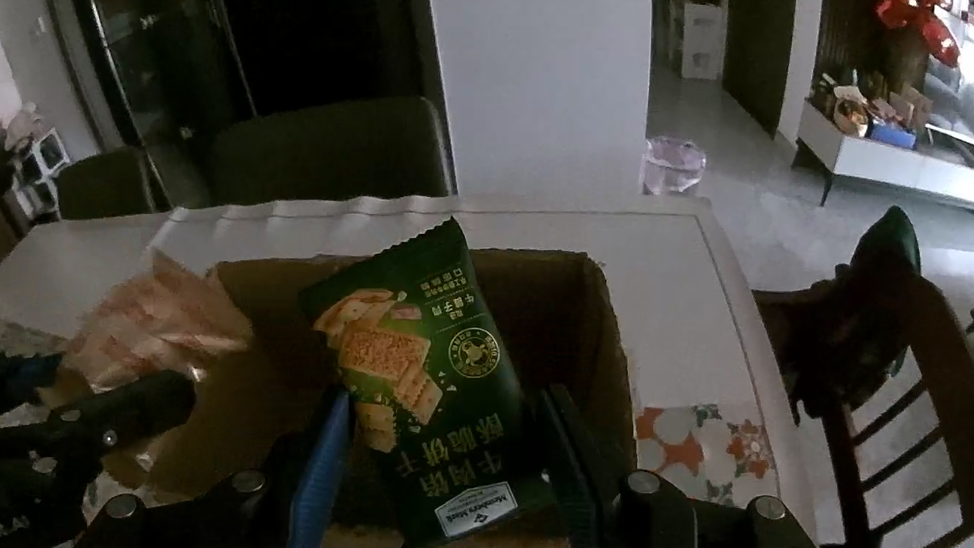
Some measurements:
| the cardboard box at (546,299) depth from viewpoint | 24.9 centimeters |
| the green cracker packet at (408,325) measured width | 4.3 centimeters |
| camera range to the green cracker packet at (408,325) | 11.9 centimeters |
